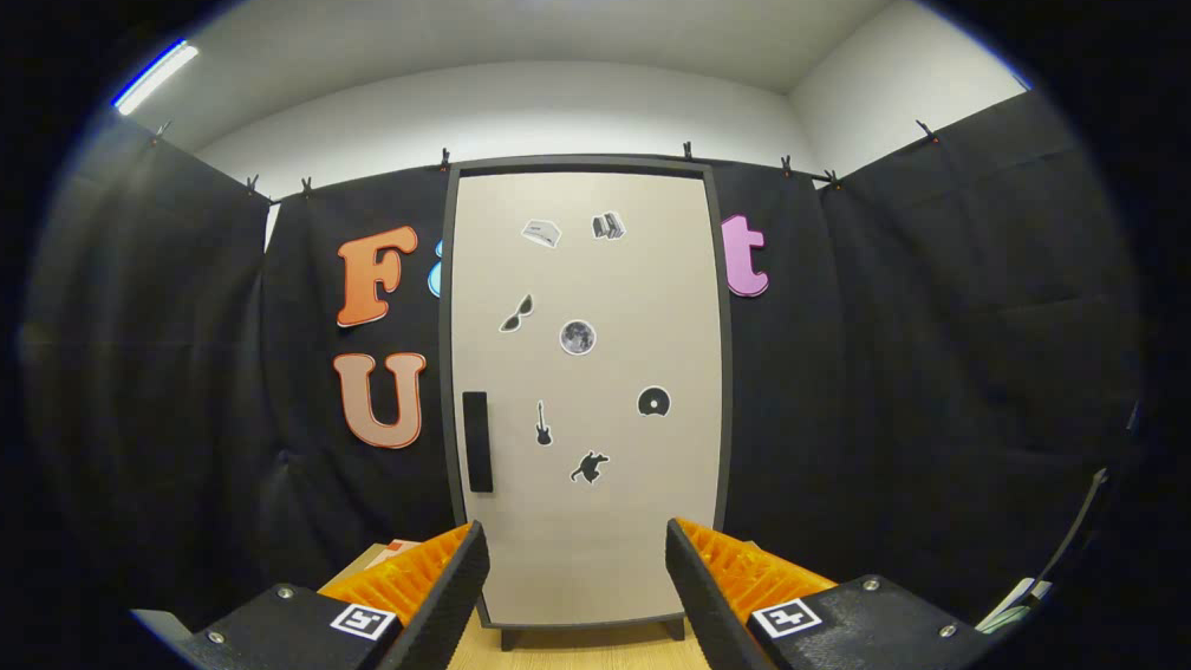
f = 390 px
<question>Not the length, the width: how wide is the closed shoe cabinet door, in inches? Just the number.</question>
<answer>15</answer>
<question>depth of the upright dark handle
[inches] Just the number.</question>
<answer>18</answer>
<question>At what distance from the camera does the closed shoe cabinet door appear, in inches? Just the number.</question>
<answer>19</answer>
